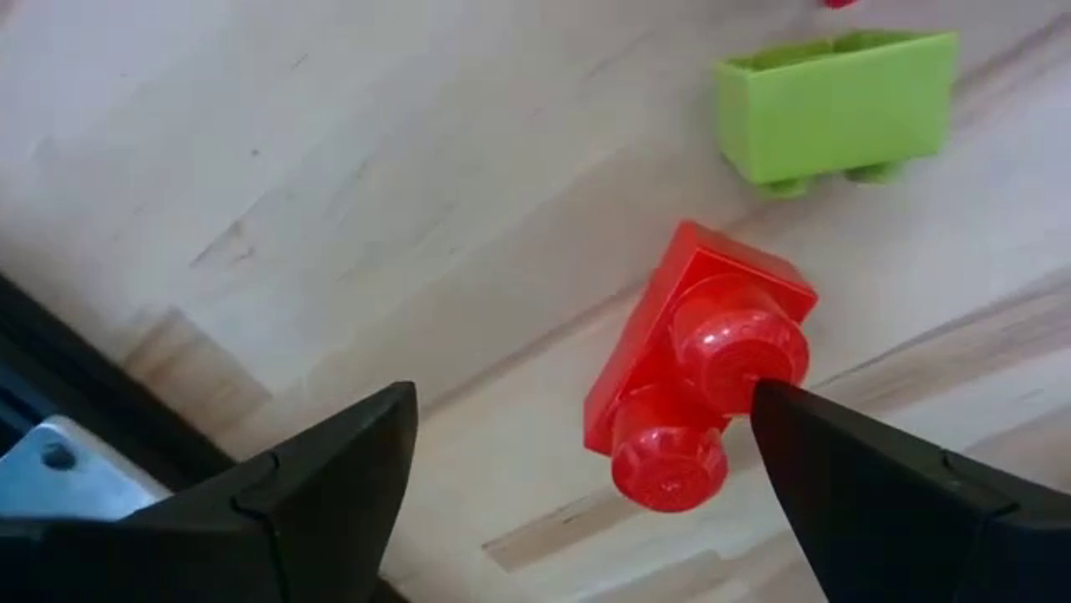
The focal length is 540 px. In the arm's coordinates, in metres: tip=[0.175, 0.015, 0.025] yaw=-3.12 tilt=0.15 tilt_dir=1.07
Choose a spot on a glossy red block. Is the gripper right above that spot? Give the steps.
Glossy red block: at (712, 337)
Going straight down, the gripper lands at: (590, 306)
Offset right in the image ~ 0.023 m
Offset up in the image ~ 0.014 m (measured in the arm's xy plane; from this camera angle, the point appears below the landing spot)
Image right, in the arm's axes = (cos(yaw), sin(yaw)) = (cos(-3.12), sin(-3.12)) = (-1.000, -0.022)
Image up, in the arm's axes = (-sin(yaw), cos(yaw)) = (0.022, -1.000)
Move = offset right * image right + offset up * image up = 0.023 * (-1.000, -0.022) + 0.014 * (0.022, -1.000) = (-0.023, -0.015) m
Goal = tip + move = (0.175, 0.015) + (-0.023, -0.015) = (0.152, 0.000) m
Length of the move = sqrt((-0.023)**2 + (-0.015)**2) = 0.027 m
Lined up (within 0.02 m)? 0.027 >= 0.02, so no
